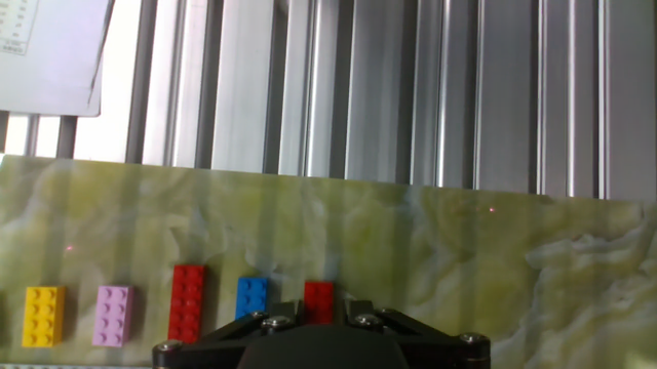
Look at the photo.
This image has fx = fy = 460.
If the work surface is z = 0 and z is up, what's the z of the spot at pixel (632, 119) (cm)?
Approximately 0.0 centimeters
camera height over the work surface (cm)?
Approximately 26.8 centimeters
